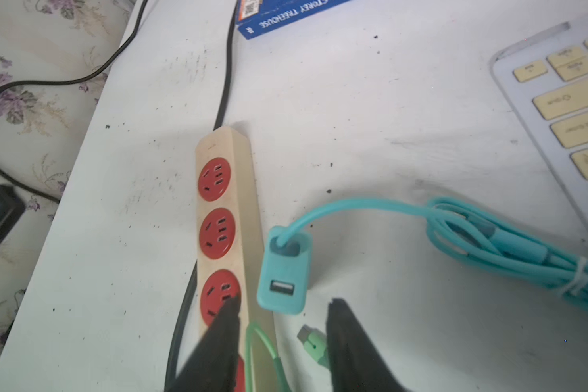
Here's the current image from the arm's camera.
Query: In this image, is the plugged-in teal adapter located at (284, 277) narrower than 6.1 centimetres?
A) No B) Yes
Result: B) Yes
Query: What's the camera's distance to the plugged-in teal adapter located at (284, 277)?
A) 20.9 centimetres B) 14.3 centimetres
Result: B) 14.3 centimetres
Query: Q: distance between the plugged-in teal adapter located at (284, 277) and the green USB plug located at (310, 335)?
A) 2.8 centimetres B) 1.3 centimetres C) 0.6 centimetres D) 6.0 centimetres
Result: D) 6.0 centimetres
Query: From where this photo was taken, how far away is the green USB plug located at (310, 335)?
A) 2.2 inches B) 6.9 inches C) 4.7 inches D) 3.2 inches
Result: B) 6.9 inches
